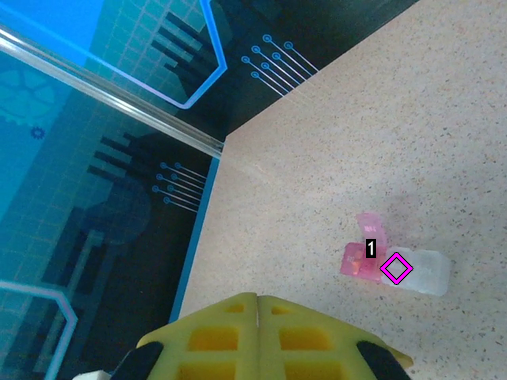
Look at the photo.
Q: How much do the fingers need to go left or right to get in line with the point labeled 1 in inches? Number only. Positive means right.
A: 5.6
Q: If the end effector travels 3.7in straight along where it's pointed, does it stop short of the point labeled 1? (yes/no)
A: Yes.
